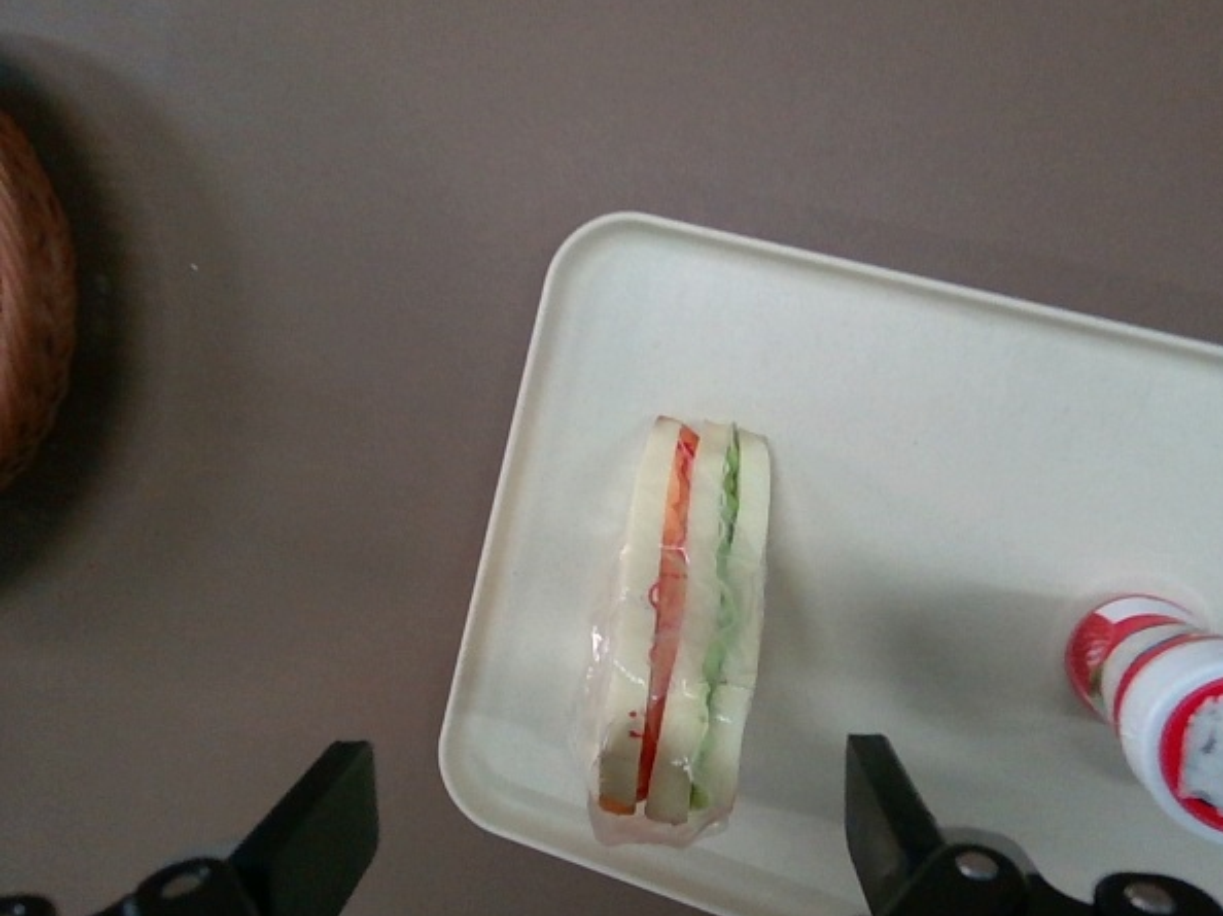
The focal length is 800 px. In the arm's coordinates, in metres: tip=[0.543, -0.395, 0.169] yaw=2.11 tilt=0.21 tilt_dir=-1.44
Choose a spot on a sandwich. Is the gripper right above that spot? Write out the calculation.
Sandwich: at (680, 628)
Going straight down, the gripper lands at: (677, 600)
Gap right in the picture ≈ 0.002 m
Gap up in the picture ≈ -0.007 m
Picture right, in the arm's axes = (cos(yaw), sin(yaw)) = (cos(2.11), sin(2.11)) = (-0.513, 0.858)
Picture up, in the arm's axes = (-sin(yaw), cos(yaw)) = (-0.858, -0.513)
Move = gap right * picture right + gap up * picture up = 0.002 * (-0.513, 0.858) + (-0.007) * (-0.858, -0.513) = (0.005, 0.005) m
Target = tip + move = (0.543, -0.395) + (0.005, 0.005) = (0.548, -0.390) m
Distance to move = sqrt(0.005^2 + 0.005^2) = 0.007 m
Lined up (within 0.02 m)? 0.007 < 0.02, so yes
